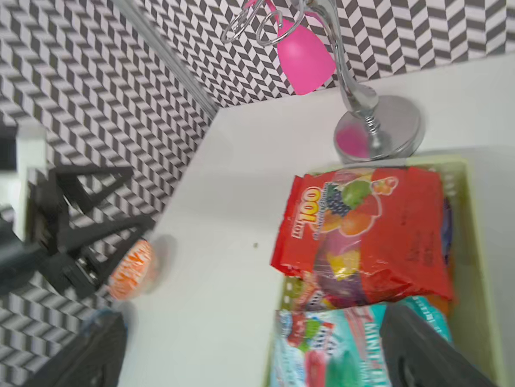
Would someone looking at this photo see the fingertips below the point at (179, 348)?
no
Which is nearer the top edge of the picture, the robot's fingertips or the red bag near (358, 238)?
the red bag near (358, 238)
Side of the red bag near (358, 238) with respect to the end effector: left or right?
right
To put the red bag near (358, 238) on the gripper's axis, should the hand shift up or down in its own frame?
down
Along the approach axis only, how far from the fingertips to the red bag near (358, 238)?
roughly 0.169 metres
